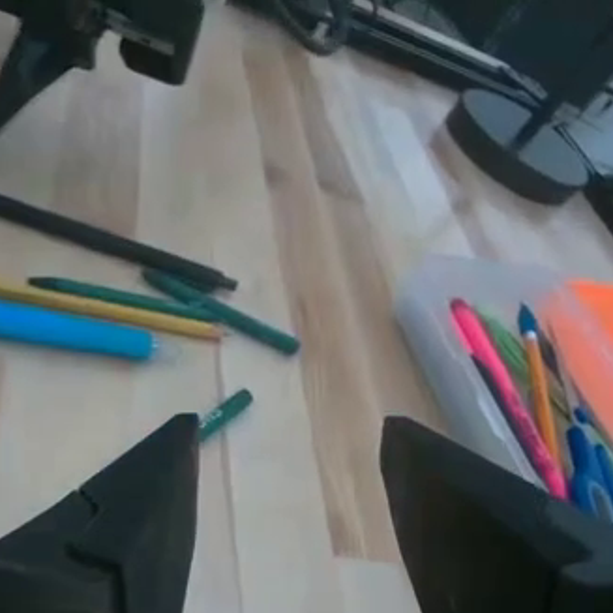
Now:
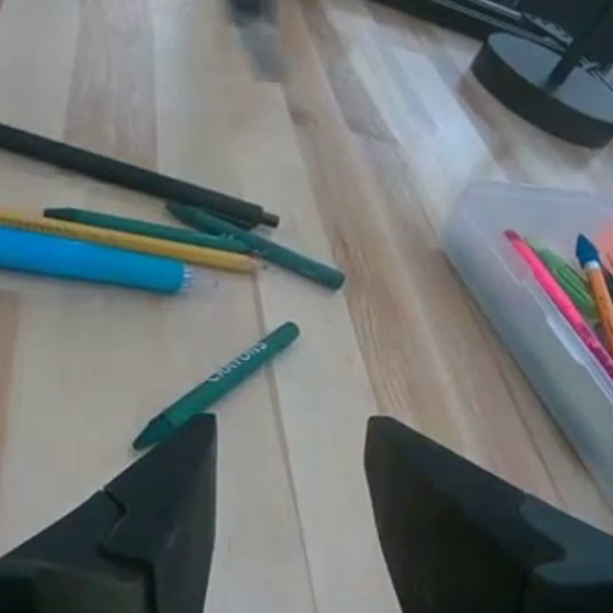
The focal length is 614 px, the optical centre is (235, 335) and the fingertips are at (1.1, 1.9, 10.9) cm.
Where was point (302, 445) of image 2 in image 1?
[247, 509]
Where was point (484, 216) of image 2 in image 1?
[434, 288]
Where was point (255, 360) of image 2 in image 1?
[211, 427]
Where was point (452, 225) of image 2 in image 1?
[405, 294]
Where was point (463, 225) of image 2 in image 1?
[415, 296]
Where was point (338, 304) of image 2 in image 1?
[292, 370]
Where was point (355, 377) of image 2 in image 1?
[301, 442]
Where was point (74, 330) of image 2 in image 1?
[50, 396]
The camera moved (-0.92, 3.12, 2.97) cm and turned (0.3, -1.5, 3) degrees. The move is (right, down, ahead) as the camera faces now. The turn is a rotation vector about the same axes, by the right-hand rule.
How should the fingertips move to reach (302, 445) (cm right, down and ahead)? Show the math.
Same point in image 1: (247, 509)
Lens distortion: small
Without the rotation = (247, 509) rotated by (-0.3, 1.5, -3) degrees = (272, 511)
Disparity in y = 511 − 445 = 66 px
Pixels from centre = 511 − 335 = 176 px
Depth = (focal length × move down − pixels from centre × move ahead) ÷ disparity = (614 × 3.12 − 176 × 2.97) ÷ 66 = (1915.68 − 522.72) ÷ 66 = 1392.96 ÷ 66 = 21.1 cm
Right of the camera = (x − centre x) × depth ÷ focal length = (302 − 235) × 21.1 ÷ 614 = 2.3 cm
Down from the camera = (y − centre y) × depth ÷ focal length = (445 − 335) × 21.1 ÷ 614 = 3.8 cm
From the fingertips = (right, down, depth) − fingertips = (2.3, 3.8, 21.1) − (1.1, 1.9, 10.9) = (1.2, 1.9, 10.2) cm
Would the fingertips close on that exact spot? no
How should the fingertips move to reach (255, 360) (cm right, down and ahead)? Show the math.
Same point in image 1: (211, 427)
Lens distortion: small
Without the rotation = (211, 427) rotated by (-0.3, 1.5, -3) degrees = (232, 431)
Disparity in y = 431 − 360 = 71 px
Pixels from centre = 431 − 335 = 96 px
Depth = (focal length × move down − pixels from centre × move ahead) ÷ disparity = (614 × 3.12 − 96 × 2.97) ÷ 71 = (1915.68 − 285.12) ÷ 71 = 1630.56 ÷ 71 = 23.0 cm
Right of the camera = (x − centre x) × depth ÷ focal length = (255 − 235) × 23.0 ÷ 614 = 0.7 cm
Down from the camera = (y − centre y) × depth ÷ focal length = (360 − 335) × 23.0 ÷ 614 = 0.9 cm
From the fingertips = (right, down, depth) − fingertips = (0.7, 0.9, 23.0) − (1.1, 1.9, 10.9) = (-0.4, -1.0, 12.1) cm
Would the fingertips close on that exact spot? no
